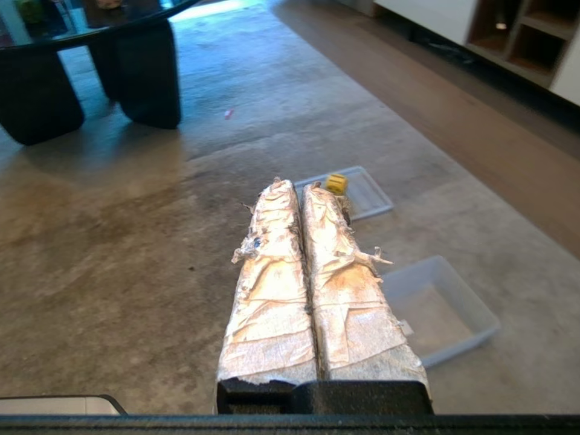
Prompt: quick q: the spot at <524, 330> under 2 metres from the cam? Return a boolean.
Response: True

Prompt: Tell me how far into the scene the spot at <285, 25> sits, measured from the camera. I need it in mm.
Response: 1972

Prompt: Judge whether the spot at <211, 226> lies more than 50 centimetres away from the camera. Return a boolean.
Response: True

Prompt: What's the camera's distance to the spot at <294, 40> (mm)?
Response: 1836

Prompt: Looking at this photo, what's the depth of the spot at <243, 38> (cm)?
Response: 187.4

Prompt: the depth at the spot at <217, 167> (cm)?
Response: 117.0

